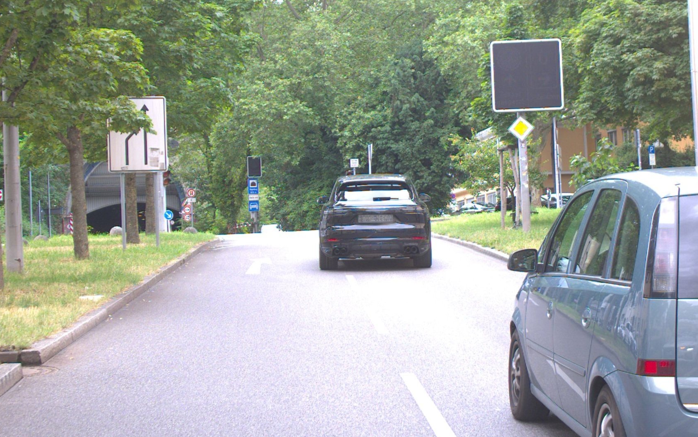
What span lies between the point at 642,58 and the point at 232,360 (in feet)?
64.5

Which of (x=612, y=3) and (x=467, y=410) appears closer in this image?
(x=467, y=410)

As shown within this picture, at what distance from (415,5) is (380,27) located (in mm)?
2222

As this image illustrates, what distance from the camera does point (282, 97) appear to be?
70.3 metres

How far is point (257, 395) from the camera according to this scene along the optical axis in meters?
10.4

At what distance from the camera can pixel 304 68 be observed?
236 feet

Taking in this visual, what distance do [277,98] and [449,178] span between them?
931 cm

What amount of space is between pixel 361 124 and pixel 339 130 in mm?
4746

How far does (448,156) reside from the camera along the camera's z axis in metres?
68.4

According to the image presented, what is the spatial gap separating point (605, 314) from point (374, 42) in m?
70.0

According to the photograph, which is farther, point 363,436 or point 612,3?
point 612,3

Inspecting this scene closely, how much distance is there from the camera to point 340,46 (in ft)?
226

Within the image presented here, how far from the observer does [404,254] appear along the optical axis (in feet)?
77.8

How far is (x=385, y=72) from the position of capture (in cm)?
7004

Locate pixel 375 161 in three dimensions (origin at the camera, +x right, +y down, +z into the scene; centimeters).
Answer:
(134, -279, 6987)

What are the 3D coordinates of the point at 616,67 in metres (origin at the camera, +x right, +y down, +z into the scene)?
(5.77, -3.23, 30.48)

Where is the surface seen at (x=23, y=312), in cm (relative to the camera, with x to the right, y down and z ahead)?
(-362, 104, 1567)

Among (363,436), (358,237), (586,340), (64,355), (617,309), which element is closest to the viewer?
(617,309)

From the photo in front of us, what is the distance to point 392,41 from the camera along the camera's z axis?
72.0m

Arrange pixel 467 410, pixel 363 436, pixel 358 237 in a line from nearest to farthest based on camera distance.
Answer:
pixel 363 436 → pixel 467 410 → pixel 358 237

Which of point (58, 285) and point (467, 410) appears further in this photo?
point (58, 285)

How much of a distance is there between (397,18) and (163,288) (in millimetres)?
54414

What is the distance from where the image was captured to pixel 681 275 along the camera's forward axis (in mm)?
5741
